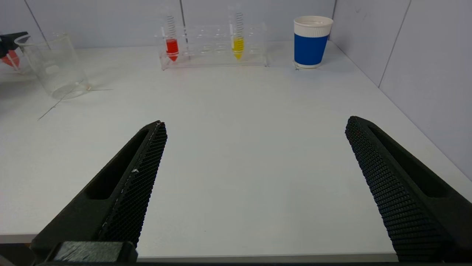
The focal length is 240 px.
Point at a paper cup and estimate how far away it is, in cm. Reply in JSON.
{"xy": [312, 29], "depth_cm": 45.7}
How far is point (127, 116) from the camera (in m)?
0.393
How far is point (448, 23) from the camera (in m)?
0.290
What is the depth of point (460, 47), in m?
0.275
